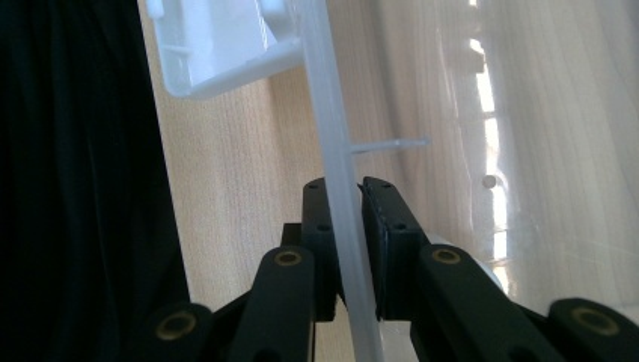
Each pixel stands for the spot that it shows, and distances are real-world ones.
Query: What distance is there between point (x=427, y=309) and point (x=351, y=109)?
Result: 0.112 m
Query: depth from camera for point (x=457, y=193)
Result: 0.160 m
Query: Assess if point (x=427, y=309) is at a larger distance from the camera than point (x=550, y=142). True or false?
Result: False
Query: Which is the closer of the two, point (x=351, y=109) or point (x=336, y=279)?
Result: Point (x=336, y=279)
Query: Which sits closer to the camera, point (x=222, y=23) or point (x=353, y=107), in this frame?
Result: Point (x=222, y=23)
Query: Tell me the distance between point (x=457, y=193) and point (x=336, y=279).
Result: 0.109 m
